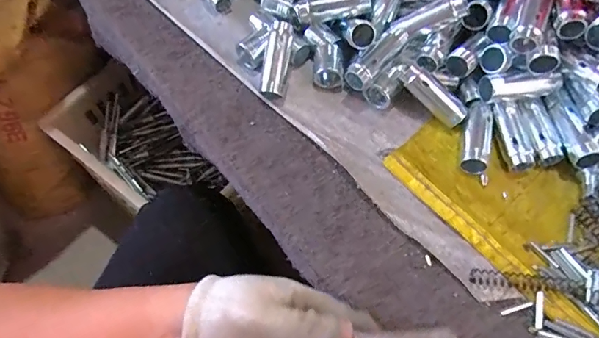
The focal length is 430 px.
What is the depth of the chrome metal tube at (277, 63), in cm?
40.2
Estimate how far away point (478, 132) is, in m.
0.382
